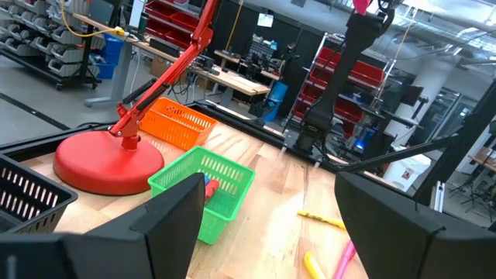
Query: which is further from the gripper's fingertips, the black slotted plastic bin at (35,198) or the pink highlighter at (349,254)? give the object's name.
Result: pink highlighter
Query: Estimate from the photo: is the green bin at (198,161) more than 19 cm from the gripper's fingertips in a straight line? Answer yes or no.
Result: yes
